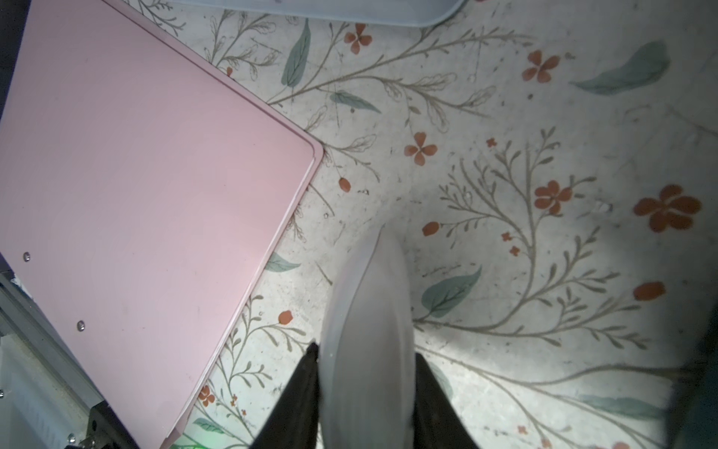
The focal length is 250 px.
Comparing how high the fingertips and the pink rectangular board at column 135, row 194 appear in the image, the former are lower.
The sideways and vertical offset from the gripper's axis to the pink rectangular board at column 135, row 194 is 17 cm to the left and 2 cm up.
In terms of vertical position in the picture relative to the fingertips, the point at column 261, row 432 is further down.
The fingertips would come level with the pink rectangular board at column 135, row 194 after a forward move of 12 cm.
